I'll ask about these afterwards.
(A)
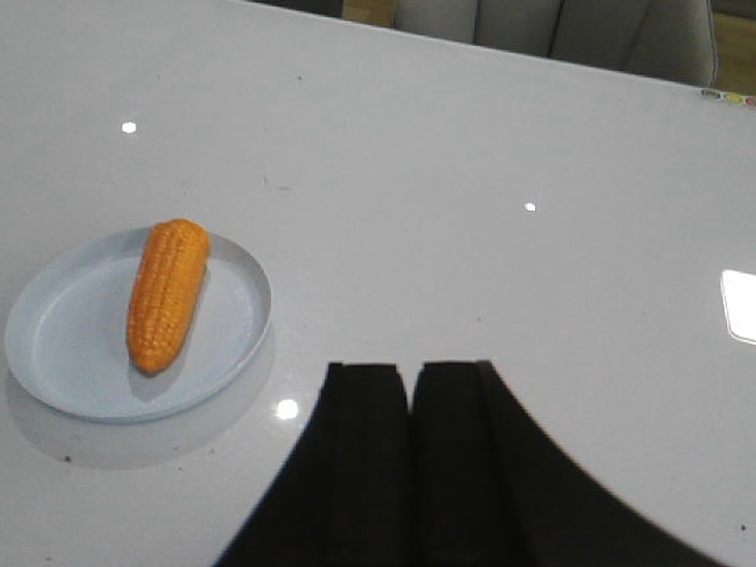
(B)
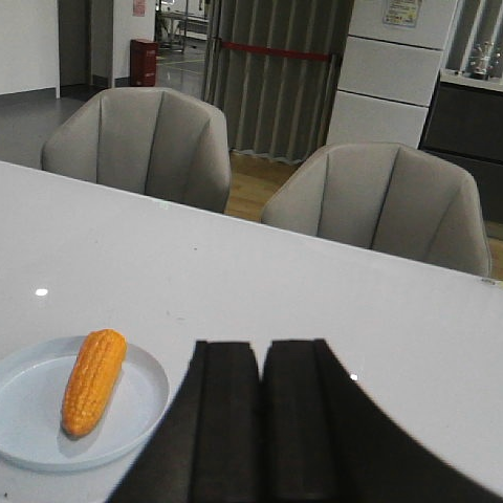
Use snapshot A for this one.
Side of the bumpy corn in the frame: left.
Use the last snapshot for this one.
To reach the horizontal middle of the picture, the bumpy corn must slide right.
